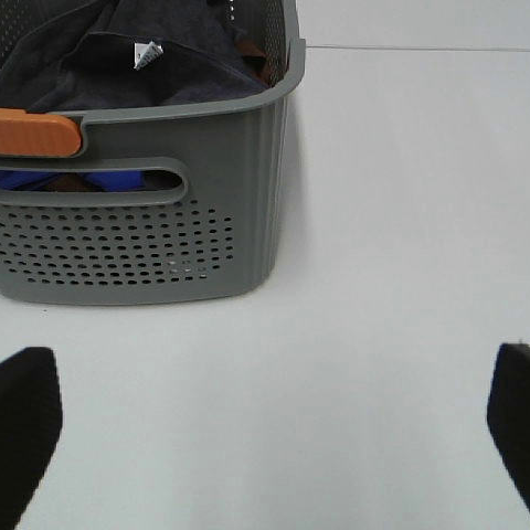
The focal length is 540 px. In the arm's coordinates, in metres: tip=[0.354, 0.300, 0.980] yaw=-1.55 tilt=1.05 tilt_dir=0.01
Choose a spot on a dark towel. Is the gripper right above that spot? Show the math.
Dark towel: at (147, 77)
Spot straight below the gripper: below the picture
Error right in the picture ≈ -0.105 m
Error up in the picture ≈ 0.361 m
Picture right, in the arm's axes = (cos(yaw), sin(yaw)) = (cos(-1.55), sin(-1.55)) = (0.021, -1.000)
Picture up, in the arm's axes = (-sin(yaw), cos(yaw)) = (1.000, 0.021)
Move = error right × picture right + error up × picture up = -0.105 × (0.021, -1.000) + 0.361 × (1.000, 0.021) = (0.359, 0.113) m
Goal = tip + move = (0.354, 0.300) + (0.359, 0.113) = (0.713, 0.413) m
Length of the move = √(0.359² + 0.113²) = 0.376 m
Lined up (within 0.02 m)? 0.376 ≥ 0.02, so no
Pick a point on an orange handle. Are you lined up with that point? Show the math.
Orange handle: at (2, 131)
Spot straight below the gripper: below the picture
Error right in the picture ≈ -0.136 m
Error up in the picture ≈ 0.168 m
Picture right, in the arm's axes = (cos(yaw), sin(yaw)) = (cos(-1.55), sin(-1.55)) = (0.021, -1.000)
Picture up, in the arm's axes = (-sin(yaw), cos(yaw)) = (1.000, 0.021)
Move = error right × picture right + error up × picture up = -0.136 × (0.021, -1.000) + 0.168 × (1.000, 0.021) = (0.165, 0.140) m
Goal = tip + move = (0.354, 0.300) + (0.165, 0.140) = (0.519, 0.440) m
Length of the move = √(0.165² + 0.140²) = 0.216 m
Lined up (within 0.02 m)? 0.216 ≥ 0.02, so no
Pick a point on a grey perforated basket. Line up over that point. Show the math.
Grey perforated basket: at (136, 236)
Spot straight below the gripper: below the picture
Error right in the picture ≈ -0.086 m
Error up in the picture ≈ 0.184 m
Picture right, in the arm's axes = (cos(yaw), sin(yaw)) = (cos(-1.55), sin(-1.55)) = (0.021, -1.000)
Picture up, in the arm's axes = (-sin(yaw), cos(yaw)) = (1.000, 0.021)
Move = error right × picture right + error up × picture up = -0.086 × (0.021, -1.000) + 0.184 × (1.000, 0.021) = (0.182, 0.090) m
Goal = tip + move = (0.354, 0.300) + (0.182, 0.090) = (0.536, 0.390) m
Length of the move = √(0.182² + 0.090²) = 0.203 m
Lined up before the move (within 0.02 m)? 0.203 ≥ 0.02, so no
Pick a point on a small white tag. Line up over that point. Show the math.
Small white tag: at (147, 53)
Spot straight below the gripper: below the picture
Error right in the picture ≈ -0.097 m
Error up in the picture ≈ 0.344 m
Picture right, in the arm's axes = (cos(yaw), sin(yaw)) = (cos(-1.55), sin(-1.55)) = (0.021, -1.000)
Picture up, in the arm's axes = (-sin(yaw), cos(yaw)) = (1.000, 0.021)
Move = error right × picture right + error up × picture up = -0.097 × (0.021, -1.000) + 0.344 × (1.000, 0.021) = (0.342, 0.104) m
Goal = tip + move = (0.354, 0.300) + (0.342, 0.104) = (0.696, 0.404) m
Length of the move = √(0.342² + 0.104²) = 0.357 m
Lined up before the move (within 0.02 m)? 0.357 ≥ 0.02, so no
